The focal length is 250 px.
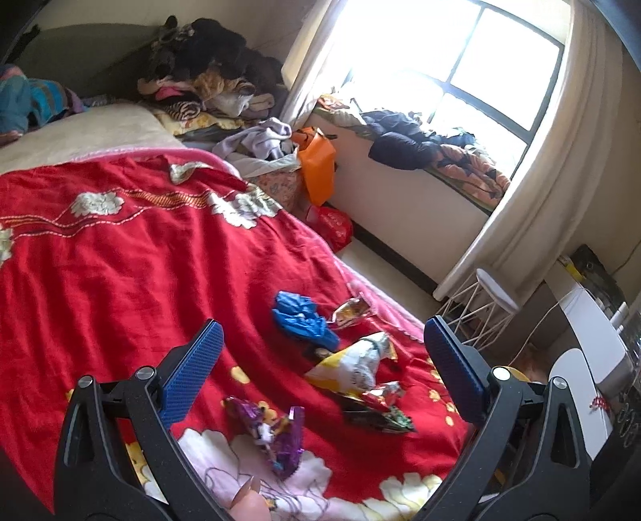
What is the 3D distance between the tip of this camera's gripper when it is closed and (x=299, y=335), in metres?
0.12

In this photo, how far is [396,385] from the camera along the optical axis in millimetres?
217

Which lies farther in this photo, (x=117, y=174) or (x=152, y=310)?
(x=117, y=174)

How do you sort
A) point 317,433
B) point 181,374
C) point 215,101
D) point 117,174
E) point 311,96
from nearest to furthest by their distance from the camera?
point 181,374 < point 317,433 < point 117,174 < point 215,101 < point 311,96

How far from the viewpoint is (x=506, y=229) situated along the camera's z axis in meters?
1.01

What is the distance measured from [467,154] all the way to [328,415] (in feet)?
4.92

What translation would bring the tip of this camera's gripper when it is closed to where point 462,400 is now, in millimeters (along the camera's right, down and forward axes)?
(52, 18, -64)

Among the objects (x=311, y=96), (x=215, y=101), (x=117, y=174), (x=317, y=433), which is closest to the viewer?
(x=317, y=433)

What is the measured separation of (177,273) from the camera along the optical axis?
0.25 metres

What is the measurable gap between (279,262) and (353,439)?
0.23 m

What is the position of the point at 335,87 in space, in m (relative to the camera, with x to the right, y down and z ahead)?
(0.124, -1.400, 1.710)

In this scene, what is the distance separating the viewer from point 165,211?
33.4 cm

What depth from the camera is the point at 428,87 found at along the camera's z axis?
5.447ft

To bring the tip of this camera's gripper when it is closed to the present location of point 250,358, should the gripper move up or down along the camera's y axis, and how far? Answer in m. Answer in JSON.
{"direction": "down", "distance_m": 0.063}

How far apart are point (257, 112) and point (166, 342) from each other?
1.67m

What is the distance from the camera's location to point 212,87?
43.87 inches

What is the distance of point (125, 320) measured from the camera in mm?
167

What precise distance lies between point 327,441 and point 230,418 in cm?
9.0

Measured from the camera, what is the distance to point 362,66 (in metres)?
1.77

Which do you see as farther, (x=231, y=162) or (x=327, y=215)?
(x=327, y=215)

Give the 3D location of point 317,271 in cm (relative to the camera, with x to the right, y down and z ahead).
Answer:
(-0.5, 2.4, 36.2)

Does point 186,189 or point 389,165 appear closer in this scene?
point 186,189

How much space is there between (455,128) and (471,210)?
1.897ft

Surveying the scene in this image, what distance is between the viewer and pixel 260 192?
1.621 feet

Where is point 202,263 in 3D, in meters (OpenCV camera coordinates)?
(-0.144, 0.010, 0.277)

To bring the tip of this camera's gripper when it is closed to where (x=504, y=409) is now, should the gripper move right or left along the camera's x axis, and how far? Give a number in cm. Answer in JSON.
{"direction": "right", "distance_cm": 5.4}

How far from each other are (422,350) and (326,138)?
133.5cm
